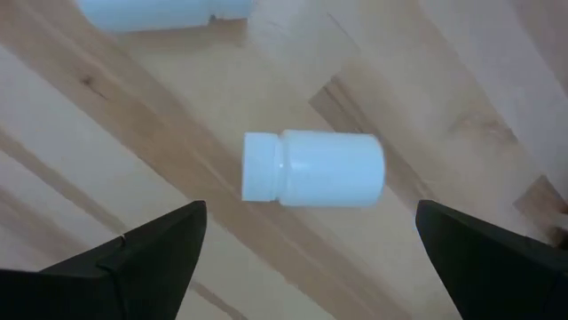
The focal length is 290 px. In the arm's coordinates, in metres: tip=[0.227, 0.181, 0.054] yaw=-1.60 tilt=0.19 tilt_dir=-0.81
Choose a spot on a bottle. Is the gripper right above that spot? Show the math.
Bottle: pixel (308, 168)
Going straight down, the gripper lands at: (299, 186)
Error right in the picture ≈ 0.004 m
Error up in the picture ≈ 0.008 m
Picture right, in the arm's axes = (cos(yaw), sin(yaw)) = (cos(-1.60), sin(-1.60)) = (-0.029, -1.000)
Picture up, in the arm's axes = (-sin(yaw), cos(yaw)) = (1.000, -0.029)
Move = error right * picture right + error up * picture up = 0.004 * (-0.029, -1.000) + 0.008 * (1.000, -0.029) = (0.008, -0.004) m
Target = tip + move = (0.227, 0.181) + (0.008, -0.004) = (0.235, 0.177) m
Distance to move = sqrt(0.008^2 + (-0.004)^2) = 0.009 m
Lined up (within 0.02 m)? 0.009 < 0.02, so yes
